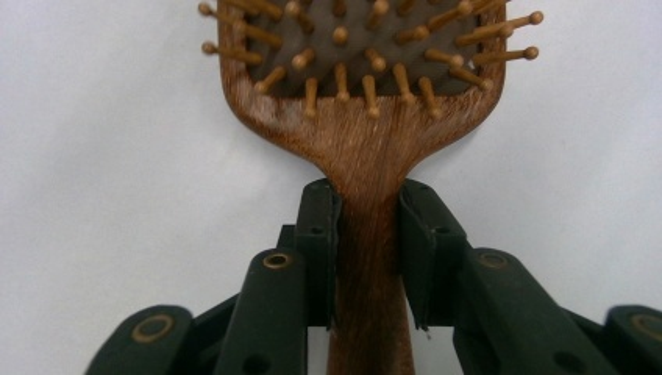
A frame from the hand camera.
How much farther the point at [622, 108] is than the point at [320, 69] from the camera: 1.3 inches.
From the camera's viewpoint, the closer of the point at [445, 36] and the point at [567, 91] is the point at [445, 36].
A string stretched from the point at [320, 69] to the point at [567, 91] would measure 3.4 inches.
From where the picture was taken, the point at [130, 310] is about 4.2 inches away.
